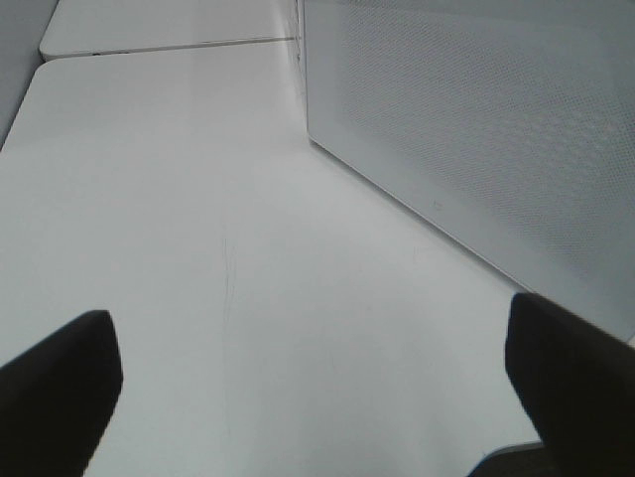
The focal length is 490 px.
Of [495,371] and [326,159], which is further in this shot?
[326,159]

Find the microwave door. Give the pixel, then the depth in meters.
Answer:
[476,119], 0.344 meters

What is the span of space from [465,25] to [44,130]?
1.623 feet

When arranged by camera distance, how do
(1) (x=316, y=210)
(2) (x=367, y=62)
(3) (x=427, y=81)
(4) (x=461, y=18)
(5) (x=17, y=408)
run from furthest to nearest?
(1) (x=316, y=210) → (2) (x=367, y=62) → (3) (x=427, y=81) → (4) (x=461, y=18) → (5) (x=17, y=408)

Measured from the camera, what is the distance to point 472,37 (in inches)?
12.29

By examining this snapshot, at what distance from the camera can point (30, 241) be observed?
1.530ft

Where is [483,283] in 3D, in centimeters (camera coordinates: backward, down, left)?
(-41.7, 5.7, -14.2)

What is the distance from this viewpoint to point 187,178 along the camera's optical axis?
0.518 metres

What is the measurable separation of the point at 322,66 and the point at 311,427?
308 mm

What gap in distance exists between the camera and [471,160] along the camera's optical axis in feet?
1.211

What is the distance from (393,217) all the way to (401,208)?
0.015 m

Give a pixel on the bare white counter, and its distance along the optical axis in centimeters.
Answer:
(199, 249), 45.2 centimeters

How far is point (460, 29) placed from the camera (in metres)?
0.316

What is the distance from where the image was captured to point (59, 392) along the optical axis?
3.73 inches

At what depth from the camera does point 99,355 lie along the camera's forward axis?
0.111m

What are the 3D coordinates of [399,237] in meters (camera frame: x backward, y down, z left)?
(-0.454, 0.019, -0.078)

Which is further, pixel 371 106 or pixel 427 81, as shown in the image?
pixel 371 106

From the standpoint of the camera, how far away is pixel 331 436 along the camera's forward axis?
1.108 feet

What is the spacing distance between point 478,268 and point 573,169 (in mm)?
145
